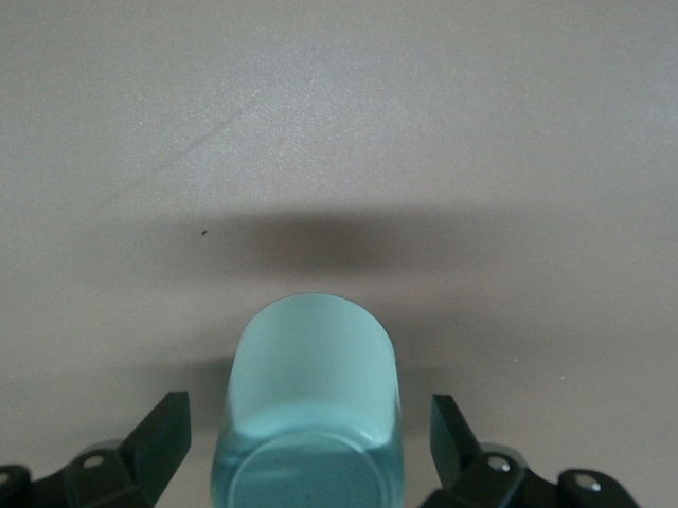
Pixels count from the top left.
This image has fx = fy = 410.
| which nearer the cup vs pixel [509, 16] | the cup |
